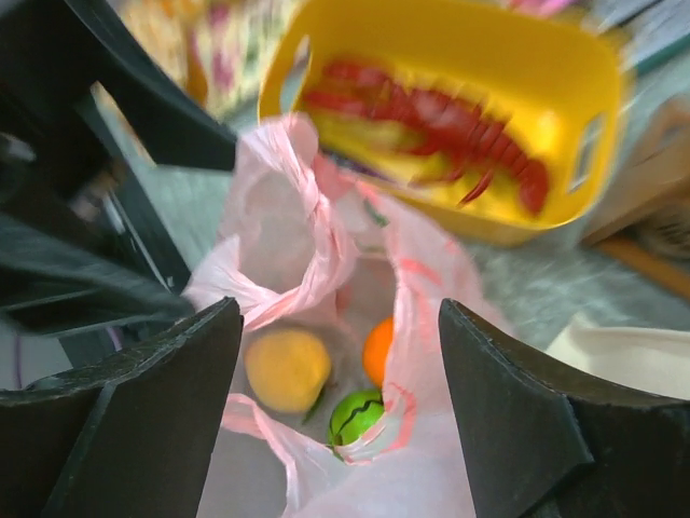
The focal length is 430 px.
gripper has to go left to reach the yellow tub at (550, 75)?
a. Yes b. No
b. No
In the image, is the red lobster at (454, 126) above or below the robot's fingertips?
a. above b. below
a. above
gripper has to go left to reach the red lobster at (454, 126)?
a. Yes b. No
b. No
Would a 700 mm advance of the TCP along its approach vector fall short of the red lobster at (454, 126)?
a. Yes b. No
b. No
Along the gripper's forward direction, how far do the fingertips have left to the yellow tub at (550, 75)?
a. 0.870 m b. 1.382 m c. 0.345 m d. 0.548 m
c. 0.345 m
